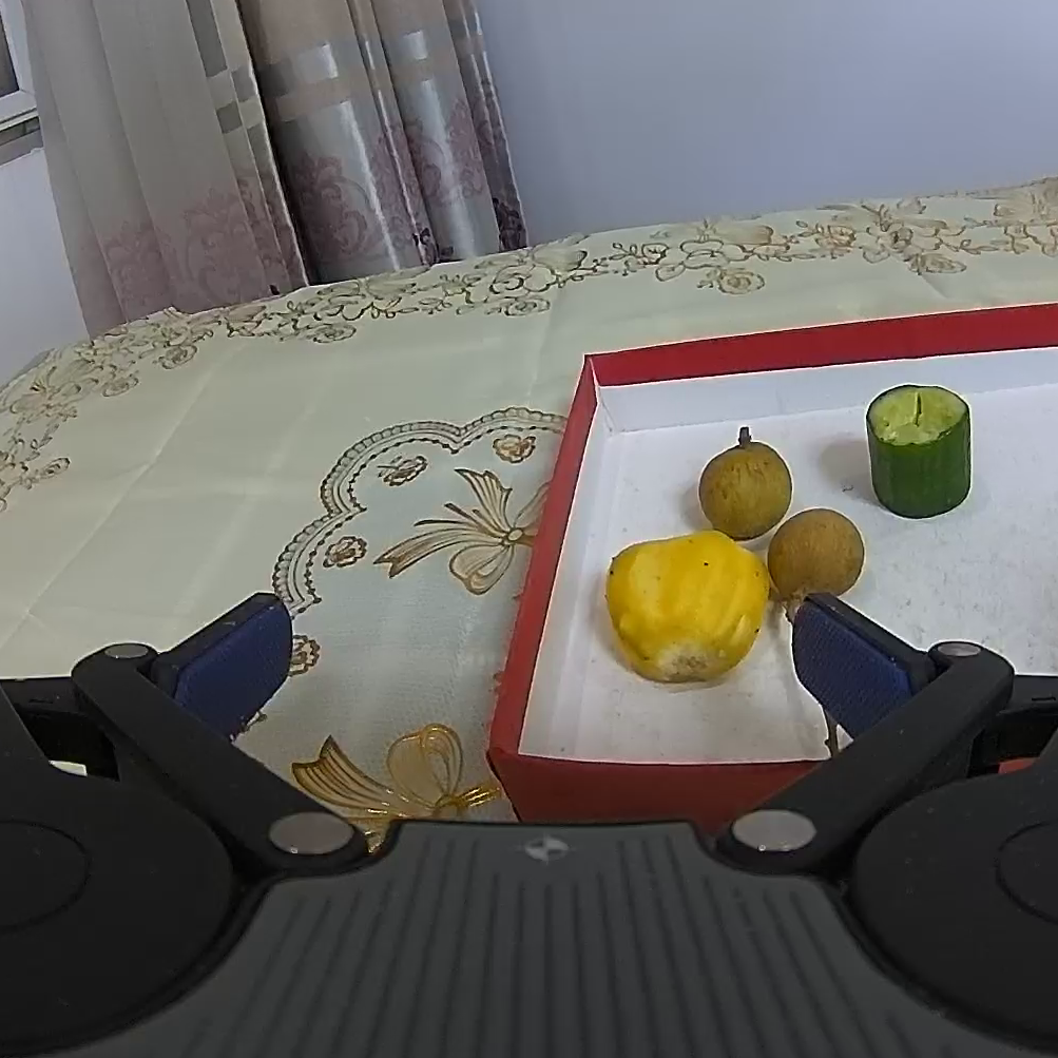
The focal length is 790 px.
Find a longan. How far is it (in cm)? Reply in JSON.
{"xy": [815, 552], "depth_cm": 20.7}
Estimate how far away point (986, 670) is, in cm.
8.6
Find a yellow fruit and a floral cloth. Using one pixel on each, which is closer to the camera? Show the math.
Yellow fruit: at (686, 592), depth ≈ 19.9 cm
Floral cloth: at (130, 469), depth ≈ 37.9 cm
Comparison: 19.9 < 37.9
Answer: yellow fruit
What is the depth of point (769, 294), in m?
0.404
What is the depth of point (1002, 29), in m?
0.831
